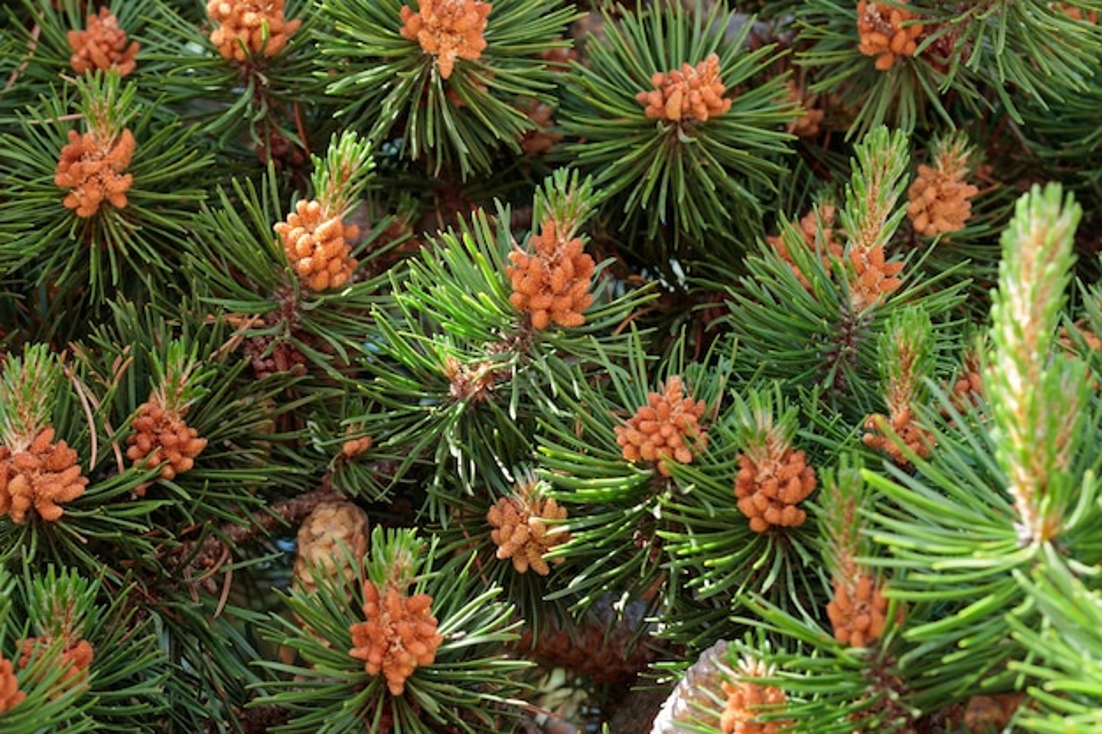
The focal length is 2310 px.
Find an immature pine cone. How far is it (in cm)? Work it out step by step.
Position in the image: (551, 280)
Edges: (546, 220), (558, 324)
Size in pixels = √((558 - 546)² + (324 - 220)²) = 105 px
Actual size ≈ 3.0 cm
Depth = focal length · actual size / size in pixels = 2310 · 3.0 / 105 = 66.0 cm
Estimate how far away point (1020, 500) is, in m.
0.55
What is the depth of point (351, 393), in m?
0.71
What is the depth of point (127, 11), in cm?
78.7
